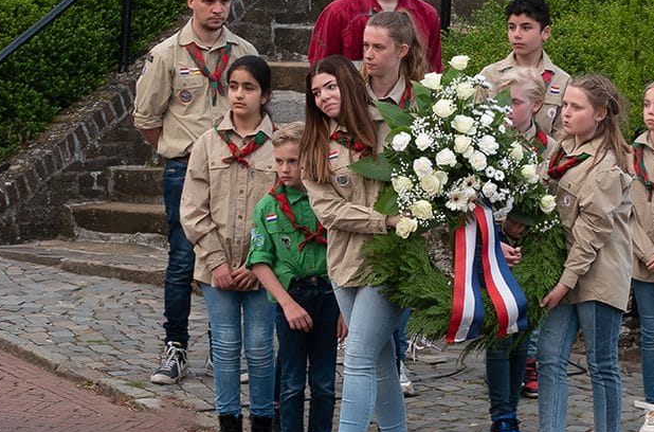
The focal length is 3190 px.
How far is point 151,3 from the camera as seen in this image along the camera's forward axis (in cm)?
2630

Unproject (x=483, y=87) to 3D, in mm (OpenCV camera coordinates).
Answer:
(676, -557, 13773)

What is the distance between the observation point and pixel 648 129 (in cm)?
1754

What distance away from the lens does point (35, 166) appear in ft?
78.3

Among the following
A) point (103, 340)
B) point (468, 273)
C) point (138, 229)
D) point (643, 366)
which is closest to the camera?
point (468, 273)

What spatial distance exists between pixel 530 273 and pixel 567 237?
0.34m

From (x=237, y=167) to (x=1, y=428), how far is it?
1.97 metres

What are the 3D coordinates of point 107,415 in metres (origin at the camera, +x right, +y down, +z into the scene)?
(-1.11, 1.01, 16.16)

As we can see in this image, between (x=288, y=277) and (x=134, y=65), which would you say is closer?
(x=288, y=277)

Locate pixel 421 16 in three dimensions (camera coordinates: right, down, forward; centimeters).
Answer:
(50, -105, 1672)

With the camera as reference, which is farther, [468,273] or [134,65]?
[134,65]

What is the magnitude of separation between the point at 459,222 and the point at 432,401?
12.2 feet

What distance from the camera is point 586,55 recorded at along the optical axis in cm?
2124

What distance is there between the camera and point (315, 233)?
1405cm

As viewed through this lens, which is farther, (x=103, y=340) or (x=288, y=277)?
(x=103, y=340)

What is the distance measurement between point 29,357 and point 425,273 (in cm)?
540

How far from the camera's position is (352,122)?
13411mm

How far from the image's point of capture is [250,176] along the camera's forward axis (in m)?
14.6

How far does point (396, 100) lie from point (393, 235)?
0.98 meters

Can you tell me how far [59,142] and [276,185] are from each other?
10149 mm

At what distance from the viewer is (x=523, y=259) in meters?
13.7

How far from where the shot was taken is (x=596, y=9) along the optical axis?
23.1 m

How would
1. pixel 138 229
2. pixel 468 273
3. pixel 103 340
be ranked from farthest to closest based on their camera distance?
pixel 138 229
pixel 103 340
pixel 468 273
